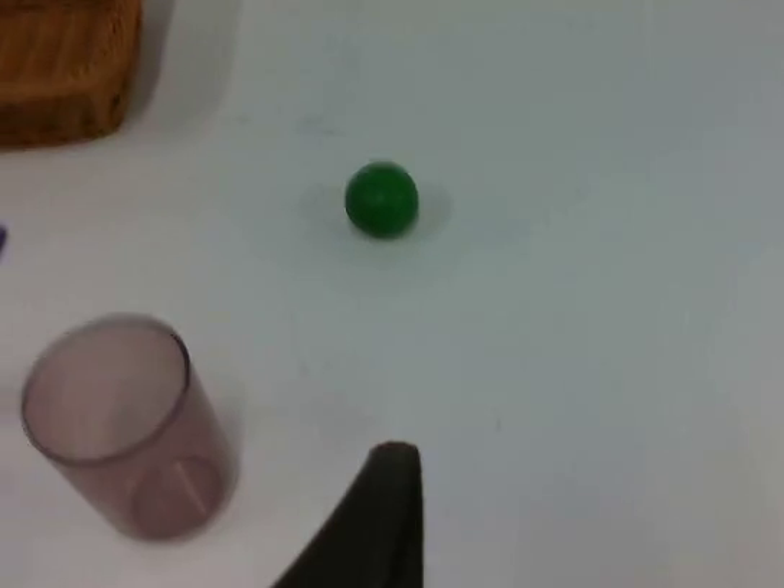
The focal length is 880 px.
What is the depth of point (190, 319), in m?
0.505
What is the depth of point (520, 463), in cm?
43.8
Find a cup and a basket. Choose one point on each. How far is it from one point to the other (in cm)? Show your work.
Cup: at (137, 422), depth ≈ 42.3 cm
Basket: at (67, 26), depth ≈ 68.7 cm
Difference in the image plane ≈ 30.1 cm
Depth difference = 68.7 - 42.3 = 26.4 cm
Straight-line distance = √(difference in the image plane² + depth difference²) = √(30.1² + 26.4²) = 40.0 cm
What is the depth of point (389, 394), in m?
0.466
